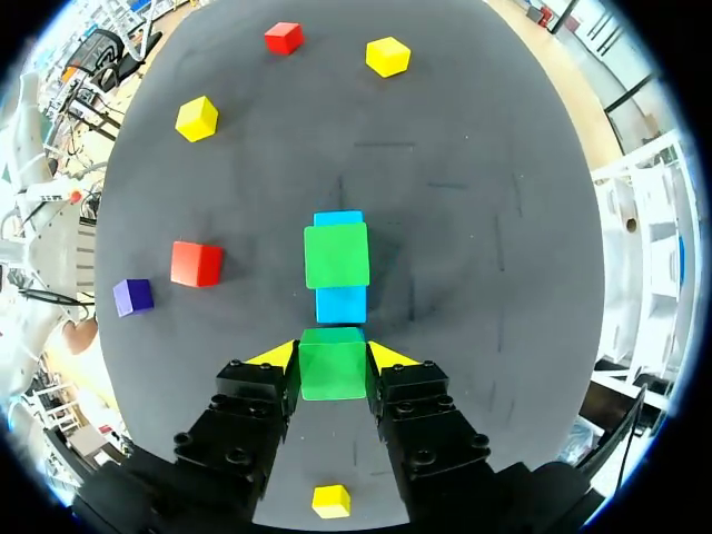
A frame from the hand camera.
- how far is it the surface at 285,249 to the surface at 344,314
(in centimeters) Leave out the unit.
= 6.7
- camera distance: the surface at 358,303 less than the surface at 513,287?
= Yes
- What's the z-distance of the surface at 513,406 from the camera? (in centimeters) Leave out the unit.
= 15.1
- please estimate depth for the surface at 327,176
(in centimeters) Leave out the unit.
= 17.2
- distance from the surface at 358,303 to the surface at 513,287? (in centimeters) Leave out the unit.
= 13.7
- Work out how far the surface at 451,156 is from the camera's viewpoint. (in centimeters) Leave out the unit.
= 16.8
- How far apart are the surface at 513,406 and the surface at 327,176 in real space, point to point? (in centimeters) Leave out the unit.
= 27.8
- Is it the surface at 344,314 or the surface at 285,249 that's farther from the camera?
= surface at 285,249
